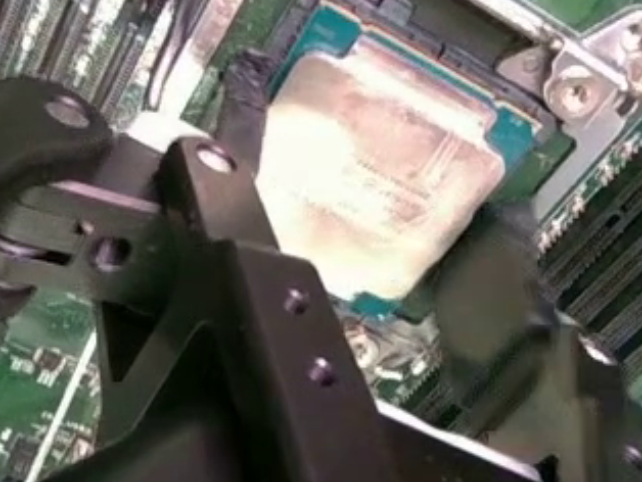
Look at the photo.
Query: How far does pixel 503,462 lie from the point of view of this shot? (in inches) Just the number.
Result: 3.6
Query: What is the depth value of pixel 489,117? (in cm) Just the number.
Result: 14.1
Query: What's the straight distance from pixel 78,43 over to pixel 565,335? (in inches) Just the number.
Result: 3.6
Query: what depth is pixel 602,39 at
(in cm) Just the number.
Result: 13.8
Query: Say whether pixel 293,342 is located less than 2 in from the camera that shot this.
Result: No.
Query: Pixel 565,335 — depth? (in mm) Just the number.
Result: 113
